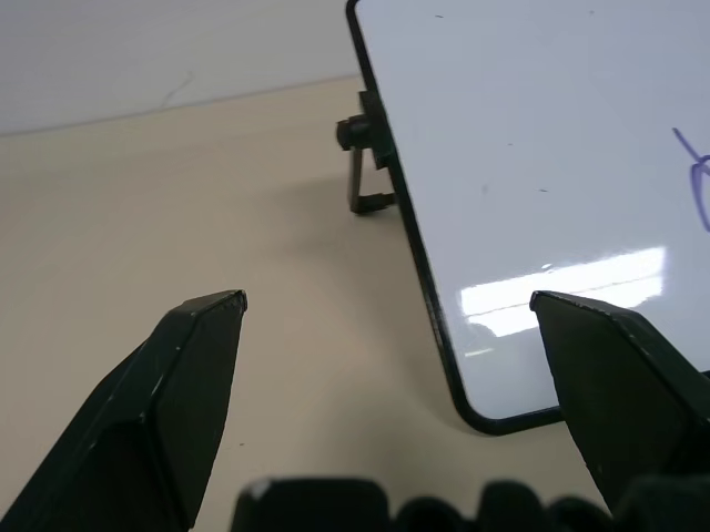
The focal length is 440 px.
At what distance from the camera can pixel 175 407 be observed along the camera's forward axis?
0.065m

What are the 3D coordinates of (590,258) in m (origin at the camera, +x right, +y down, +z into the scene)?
(0.084, -0.003, 0.156)

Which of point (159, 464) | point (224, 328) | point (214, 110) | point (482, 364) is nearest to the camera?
point (159, 464)

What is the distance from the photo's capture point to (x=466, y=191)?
16.8 cm

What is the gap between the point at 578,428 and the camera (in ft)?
0.278

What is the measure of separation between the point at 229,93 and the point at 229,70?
0.065 feet

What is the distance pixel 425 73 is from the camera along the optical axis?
18.2 centimetres

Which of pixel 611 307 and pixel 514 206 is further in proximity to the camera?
pixel 514 206

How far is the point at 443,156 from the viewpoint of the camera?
0.172 metres

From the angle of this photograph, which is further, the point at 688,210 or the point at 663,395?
the point at 688,210

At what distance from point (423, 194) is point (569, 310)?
0.090m

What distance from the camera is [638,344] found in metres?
0.070

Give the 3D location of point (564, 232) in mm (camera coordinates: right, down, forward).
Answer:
(76, -13, 160)

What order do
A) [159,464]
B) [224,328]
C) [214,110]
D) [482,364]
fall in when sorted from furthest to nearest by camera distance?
[214,110], [482,364], [224,328], [159,464]

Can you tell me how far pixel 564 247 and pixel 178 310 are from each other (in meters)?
0.135

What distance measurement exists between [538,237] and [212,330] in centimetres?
12.5

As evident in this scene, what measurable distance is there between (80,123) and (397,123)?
0.347 m

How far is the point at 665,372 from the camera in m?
0.065

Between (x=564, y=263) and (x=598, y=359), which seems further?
(x=564, y=263)

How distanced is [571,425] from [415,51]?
15.8cm

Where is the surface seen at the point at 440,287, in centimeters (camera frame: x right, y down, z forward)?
(3.1, 0.7, 16.0)

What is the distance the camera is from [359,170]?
0.241m

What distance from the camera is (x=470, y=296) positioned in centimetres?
15.8
